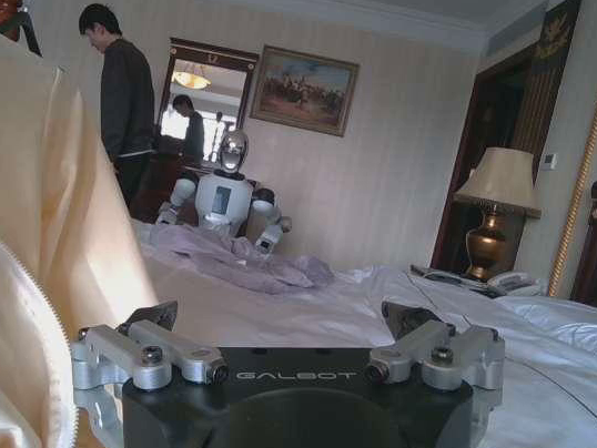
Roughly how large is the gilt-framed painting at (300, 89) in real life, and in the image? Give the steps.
True size ~ 79.4 cm
Edge pixels: (257, 81), (350, 100)
Size in pixels = sqrt((350 - 257)**2 + (100 - 81)**2) = 95 px
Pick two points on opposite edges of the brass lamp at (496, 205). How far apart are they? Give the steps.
True size ~ 56.2 cm
Edge pixels: (489, 147), (503, 251)
Size in pixels = sqrt((503 - 489)**2 + (251 - 147)**2) = 105 px
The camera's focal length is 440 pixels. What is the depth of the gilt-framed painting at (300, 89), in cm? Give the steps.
Distance from the camera = focal length * true size / size in pixels = 440 * 79.4 / 95 = 367.7 cm
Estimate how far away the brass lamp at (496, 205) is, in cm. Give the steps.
Distance from the camera = focal length * true size / size in pixels = 440 * 56.2 / 105 = 235.5 cm
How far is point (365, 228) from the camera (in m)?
3.68
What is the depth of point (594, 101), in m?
2.09
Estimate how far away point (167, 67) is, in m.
3.65
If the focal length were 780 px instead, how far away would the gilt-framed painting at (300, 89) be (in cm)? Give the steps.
Distance from the camera = focal length * true size / size in pixels = 780 * 79.4 / 95 = 651.9 cm
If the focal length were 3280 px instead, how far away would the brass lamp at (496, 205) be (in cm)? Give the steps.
Distance from the camera = focal length * true size / size in pixels = 3280 * 56.2 / 105 = 1755.6 cm
